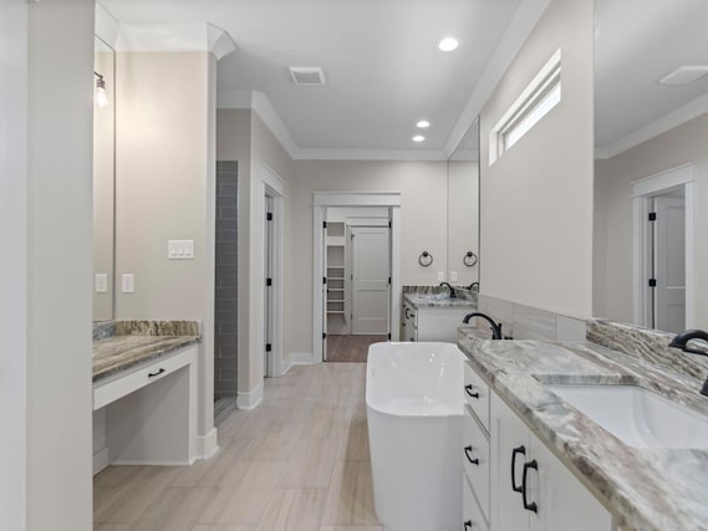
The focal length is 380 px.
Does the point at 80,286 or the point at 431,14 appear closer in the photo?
the point at 80,286

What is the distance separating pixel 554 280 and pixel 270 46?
2309 millimetres

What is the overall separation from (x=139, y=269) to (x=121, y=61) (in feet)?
4.36

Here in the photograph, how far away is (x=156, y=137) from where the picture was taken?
2443 mm

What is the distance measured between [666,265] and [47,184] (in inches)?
72.8

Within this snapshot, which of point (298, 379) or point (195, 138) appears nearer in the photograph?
point (195, 138)

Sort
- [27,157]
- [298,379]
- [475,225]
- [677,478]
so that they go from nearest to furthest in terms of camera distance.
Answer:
[677,478] → [27,157] → [475,225] → [298,379]

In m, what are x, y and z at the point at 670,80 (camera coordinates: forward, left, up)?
(1.04, -0.90, 0.53)

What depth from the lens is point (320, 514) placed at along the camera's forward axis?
6.06 ft

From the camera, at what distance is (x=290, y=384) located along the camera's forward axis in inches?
155

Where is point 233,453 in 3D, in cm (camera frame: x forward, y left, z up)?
(249, 77, -121)

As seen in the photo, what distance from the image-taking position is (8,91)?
3.43 feet

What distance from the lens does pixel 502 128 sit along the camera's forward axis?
2578 millimetres

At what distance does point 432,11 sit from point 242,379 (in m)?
3.03

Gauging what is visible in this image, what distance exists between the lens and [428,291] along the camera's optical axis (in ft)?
15.2

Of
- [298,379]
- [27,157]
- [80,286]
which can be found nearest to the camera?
[27,157]

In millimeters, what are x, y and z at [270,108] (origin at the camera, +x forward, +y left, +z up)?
(3561, 767, 1458)

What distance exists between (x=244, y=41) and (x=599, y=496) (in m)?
2.90

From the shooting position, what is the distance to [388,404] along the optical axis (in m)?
2.70

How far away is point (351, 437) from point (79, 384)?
1847 millimetres

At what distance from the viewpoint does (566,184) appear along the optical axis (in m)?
1.66

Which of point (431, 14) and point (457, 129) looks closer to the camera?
point (431, 14)

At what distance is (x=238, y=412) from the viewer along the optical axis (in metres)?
3.19
